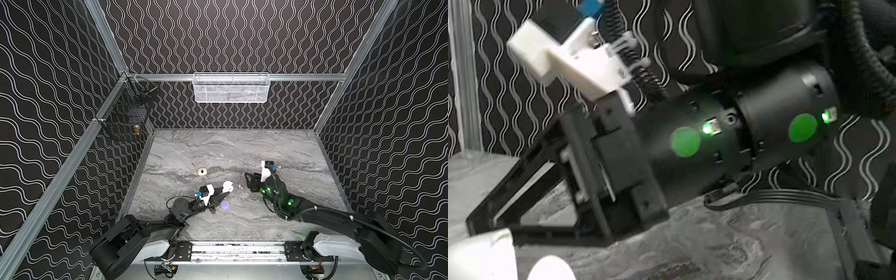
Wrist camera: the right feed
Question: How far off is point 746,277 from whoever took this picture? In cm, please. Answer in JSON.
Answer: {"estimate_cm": 49.7}

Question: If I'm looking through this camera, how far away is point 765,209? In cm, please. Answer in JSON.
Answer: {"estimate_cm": 66.9}

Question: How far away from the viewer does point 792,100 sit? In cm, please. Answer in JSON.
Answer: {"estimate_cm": 22.1}

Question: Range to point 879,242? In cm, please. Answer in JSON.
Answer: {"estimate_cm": 40.7}

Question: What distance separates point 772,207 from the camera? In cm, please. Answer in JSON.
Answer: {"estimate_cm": 67.8}

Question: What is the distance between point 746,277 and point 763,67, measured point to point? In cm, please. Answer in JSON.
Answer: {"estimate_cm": 33.2}

